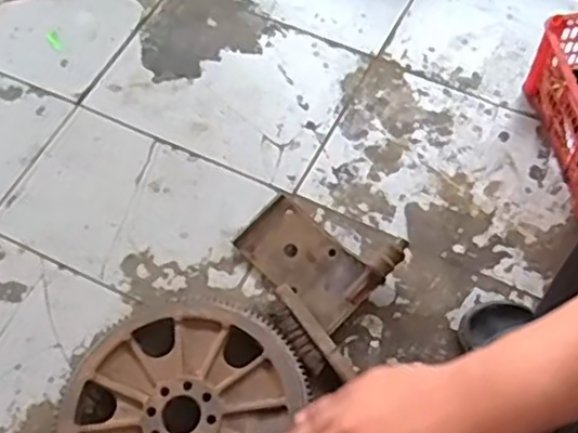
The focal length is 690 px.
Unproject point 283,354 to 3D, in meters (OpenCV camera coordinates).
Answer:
(-0.008, 0.176, 0.872)

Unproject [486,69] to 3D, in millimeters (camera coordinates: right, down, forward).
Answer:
(315, -233, 1115)

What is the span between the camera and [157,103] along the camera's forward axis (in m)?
1.11

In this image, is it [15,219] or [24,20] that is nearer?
[15,219]

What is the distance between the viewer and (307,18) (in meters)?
1.18

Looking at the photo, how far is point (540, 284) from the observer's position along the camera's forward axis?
93.5 centimetres

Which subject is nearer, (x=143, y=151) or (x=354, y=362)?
(x=354, y=362)

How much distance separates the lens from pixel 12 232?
1.01 m

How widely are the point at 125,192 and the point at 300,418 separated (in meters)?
0.60

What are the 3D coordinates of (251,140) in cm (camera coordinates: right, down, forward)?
(-5.7, -11.6, 107.4)

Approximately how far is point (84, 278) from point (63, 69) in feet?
1.21

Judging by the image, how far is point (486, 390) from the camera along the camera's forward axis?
43.7 centimetres

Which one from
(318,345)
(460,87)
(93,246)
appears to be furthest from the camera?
(460,87)

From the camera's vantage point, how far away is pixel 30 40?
116.8 cm

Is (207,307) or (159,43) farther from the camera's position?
(159,43)

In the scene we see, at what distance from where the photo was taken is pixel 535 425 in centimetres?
42.9

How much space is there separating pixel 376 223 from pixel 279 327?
0.723 feet

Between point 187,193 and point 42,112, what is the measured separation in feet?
0.90

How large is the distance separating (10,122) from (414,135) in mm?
627

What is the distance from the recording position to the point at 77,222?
1.01 metres

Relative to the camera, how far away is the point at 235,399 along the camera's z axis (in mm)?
850

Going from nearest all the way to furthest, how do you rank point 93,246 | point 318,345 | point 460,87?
point 318,345 < point 93,246 < point 460,87

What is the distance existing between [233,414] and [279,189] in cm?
34.6
